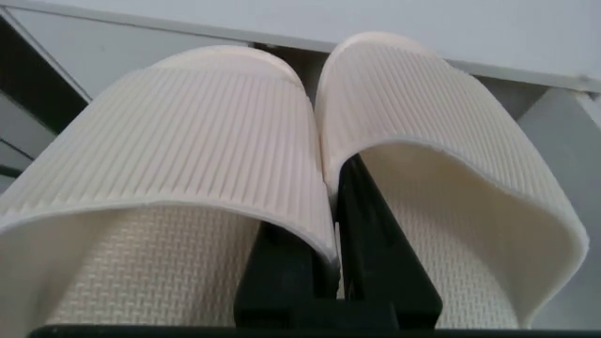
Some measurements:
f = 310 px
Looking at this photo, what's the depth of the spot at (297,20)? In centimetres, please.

~36.5 cm

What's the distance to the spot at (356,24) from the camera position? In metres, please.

~0.353 m

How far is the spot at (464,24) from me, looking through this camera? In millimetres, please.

~341 mm

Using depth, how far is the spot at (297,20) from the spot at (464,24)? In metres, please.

~0.189 m

